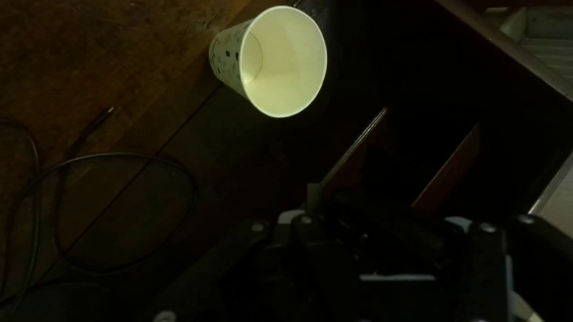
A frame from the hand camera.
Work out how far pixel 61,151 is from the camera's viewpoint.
12.1 inches

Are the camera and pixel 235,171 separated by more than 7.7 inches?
yep

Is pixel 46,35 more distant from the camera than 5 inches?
yep

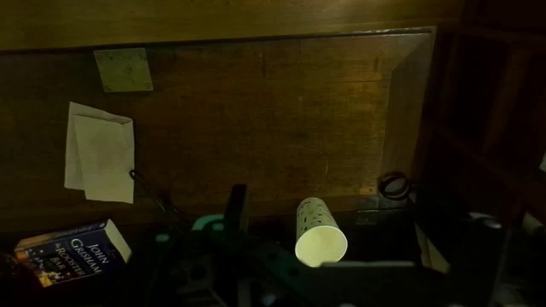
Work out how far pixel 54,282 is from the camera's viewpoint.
26.0 inches

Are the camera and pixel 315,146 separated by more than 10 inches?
yep

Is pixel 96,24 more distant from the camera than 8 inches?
yep

